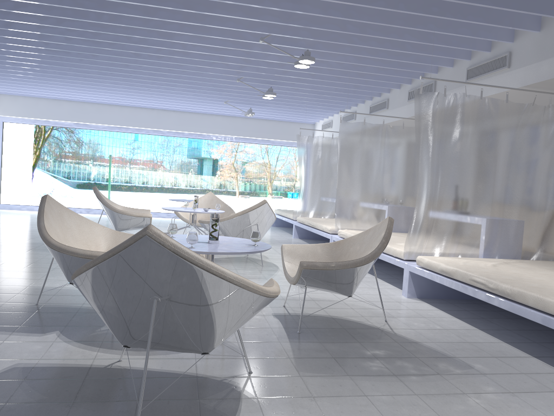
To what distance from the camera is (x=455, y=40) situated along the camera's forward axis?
16.0 ft

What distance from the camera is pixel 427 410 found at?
2.07 metres

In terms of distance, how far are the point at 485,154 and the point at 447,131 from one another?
424mm

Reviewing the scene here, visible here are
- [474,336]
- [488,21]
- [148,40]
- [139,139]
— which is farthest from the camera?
[139,139]

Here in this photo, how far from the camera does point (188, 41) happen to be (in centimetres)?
539

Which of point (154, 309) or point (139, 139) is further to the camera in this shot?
point (139, 139)

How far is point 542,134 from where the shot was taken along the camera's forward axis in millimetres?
4538

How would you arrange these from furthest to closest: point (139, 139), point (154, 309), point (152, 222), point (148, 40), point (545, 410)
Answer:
1. point (139, 139)
2. point (152, 222)
3. point (148, 40)
4. point (545, 410)
5. point (154, 309)

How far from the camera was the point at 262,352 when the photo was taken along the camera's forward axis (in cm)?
265

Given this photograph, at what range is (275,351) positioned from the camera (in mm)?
2678

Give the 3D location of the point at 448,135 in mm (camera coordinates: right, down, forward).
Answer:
(1558, -660, 4351)

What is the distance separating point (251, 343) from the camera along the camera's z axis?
9.14 ft

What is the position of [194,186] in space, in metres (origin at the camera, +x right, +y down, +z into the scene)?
(-2.20, -0.58, 12.79)

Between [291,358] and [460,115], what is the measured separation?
2.86m

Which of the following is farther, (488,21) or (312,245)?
(488,21)

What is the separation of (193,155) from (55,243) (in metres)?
10.1

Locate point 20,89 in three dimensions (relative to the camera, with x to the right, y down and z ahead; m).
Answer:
(-5.11, -2.36, 9.54)

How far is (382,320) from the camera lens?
348cm

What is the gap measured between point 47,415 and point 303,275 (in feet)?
5.28

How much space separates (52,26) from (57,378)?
168 inches

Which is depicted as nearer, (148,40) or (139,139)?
(148,40)

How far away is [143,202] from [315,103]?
5.83 metres

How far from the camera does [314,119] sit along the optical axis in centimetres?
1112
